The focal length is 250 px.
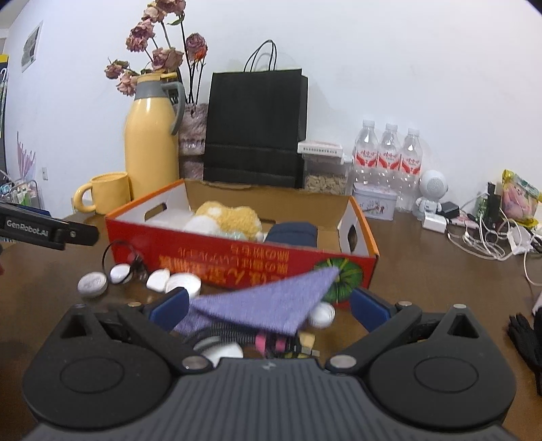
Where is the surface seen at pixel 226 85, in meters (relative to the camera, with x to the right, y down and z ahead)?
(-0.104, -0.339, 0.528)

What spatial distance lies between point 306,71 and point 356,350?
25.17 inches

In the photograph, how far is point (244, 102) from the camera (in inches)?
20.82

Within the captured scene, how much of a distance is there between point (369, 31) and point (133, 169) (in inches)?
25.52

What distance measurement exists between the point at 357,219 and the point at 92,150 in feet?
3.486

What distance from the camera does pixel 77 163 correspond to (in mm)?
908

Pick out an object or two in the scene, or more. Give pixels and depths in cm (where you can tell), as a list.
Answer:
- white discs [183, 283]
- red box [217, 258]: 25.6 cm
- metal spring [230, 331]
- purple cloth [268, 302]

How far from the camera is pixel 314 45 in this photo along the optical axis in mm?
502

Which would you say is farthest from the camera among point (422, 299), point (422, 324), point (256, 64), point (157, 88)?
point (256, 64)

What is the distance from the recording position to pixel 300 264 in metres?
0.241

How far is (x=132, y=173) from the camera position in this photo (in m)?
0.491

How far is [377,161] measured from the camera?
1.762 ft

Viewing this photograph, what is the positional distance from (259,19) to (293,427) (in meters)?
0.749

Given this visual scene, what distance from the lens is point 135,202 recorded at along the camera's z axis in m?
0.333

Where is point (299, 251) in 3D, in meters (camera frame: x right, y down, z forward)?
(0.027, 0.022, 0.237)

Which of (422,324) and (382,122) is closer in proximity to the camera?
(422,324)

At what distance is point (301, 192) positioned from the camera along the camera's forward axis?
0.430m

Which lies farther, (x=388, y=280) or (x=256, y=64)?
(x=256, y=64)
